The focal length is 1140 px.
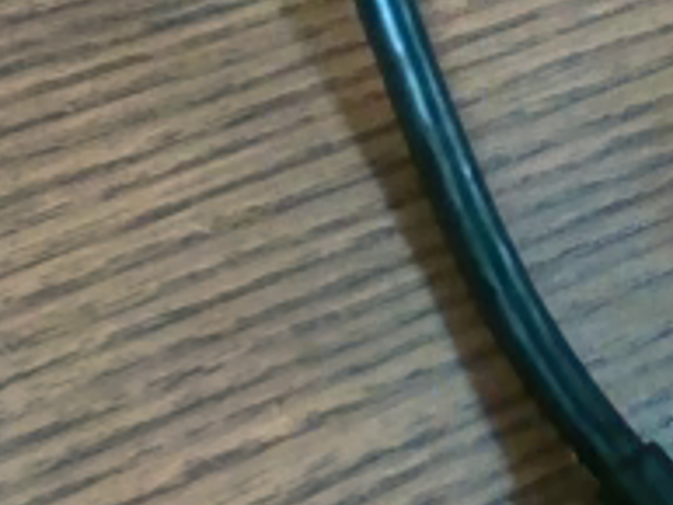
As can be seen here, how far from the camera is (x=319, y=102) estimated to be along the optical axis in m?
0.111

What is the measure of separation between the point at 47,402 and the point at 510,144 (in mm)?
52

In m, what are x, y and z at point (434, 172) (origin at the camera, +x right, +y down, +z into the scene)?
(0.009, -0.008, 0.108)

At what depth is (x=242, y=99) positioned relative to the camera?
0.109 metres

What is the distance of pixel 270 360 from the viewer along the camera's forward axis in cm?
10.4

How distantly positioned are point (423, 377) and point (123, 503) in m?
0.030

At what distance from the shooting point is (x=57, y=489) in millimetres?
96

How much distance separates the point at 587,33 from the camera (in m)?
0.121

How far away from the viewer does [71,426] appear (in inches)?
3.86

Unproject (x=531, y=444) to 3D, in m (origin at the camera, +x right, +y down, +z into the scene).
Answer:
(0.019, 0.019, 0.108)

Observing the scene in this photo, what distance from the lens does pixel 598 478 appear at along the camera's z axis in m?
0.105

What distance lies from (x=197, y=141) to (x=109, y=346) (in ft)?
0.069

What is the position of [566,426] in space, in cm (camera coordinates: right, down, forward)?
(2.2, 1.7, 10.6)

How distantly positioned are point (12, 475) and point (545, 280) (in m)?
0.054

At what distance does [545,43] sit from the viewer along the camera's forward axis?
119mm

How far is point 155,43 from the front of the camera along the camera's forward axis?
0.108 metres
